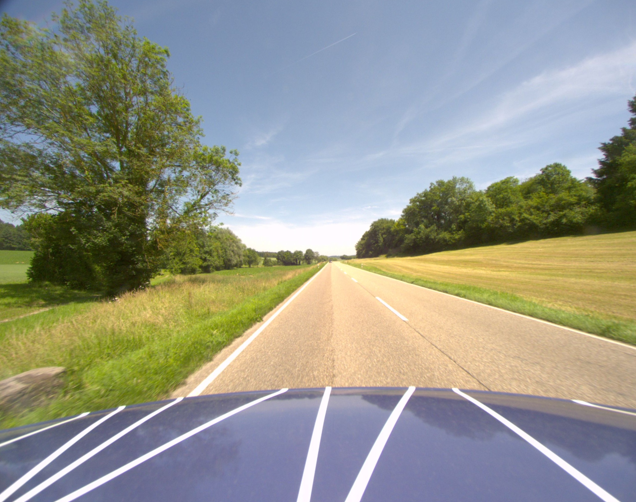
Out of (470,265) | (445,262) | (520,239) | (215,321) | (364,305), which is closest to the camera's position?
(215,321)

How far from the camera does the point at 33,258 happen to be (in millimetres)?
25712

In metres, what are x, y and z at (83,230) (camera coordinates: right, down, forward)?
(-16.79, -1.43, 18.78)

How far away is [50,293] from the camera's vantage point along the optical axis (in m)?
22.2

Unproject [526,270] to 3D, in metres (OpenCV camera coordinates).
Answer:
(21.14, 1.99, 23.84)

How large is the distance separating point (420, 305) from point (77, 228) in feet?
77.4

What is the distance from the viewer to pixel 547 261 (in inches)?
1035

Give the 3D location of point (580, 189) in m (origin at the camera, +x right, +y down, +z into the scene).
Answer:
(62.22, -14.39, 56.23)

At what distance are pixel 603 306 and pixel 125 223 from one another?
88.8 ft

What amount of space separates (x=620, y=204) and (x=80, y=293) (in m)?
76.2

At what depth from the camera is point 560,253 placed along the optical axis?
28261 millimetres

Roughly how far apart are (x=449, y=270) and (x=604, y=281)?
16.7 meters

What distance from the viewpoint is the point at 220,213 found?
31633 mm

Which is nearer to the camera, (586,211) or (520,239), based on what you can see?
(586,211)

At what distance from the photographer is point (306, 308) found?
8870mm

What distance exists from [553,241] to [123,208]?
209 ft

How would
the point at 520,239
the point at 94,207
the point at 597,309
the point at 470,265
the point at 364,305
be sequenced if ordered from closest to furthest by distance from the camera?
the point at 364,305, the point at 597,309, the point at 94,207, the point at 470,265, the point at 520,239

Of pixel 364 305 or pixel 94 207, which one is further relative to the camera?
pixel 94 207

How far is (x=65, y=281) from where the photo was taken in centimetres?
2633

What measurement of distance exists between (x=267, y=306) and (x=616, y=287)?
62.5 ft

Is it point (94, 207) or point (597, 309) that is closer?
point (597, 309)

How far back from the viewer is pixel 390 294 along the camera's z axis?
39.8 ft

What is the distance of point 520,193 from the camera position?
69.1 meters
